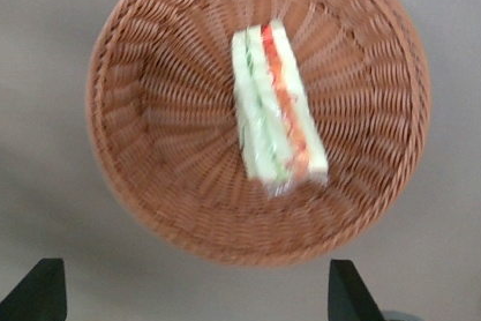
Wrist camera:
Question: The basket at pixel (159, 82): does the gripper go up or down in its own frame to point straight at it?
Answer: It's up in the gripper's frame.

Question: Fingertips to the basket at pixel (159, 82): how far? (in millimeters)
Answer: Something like 283 mm.

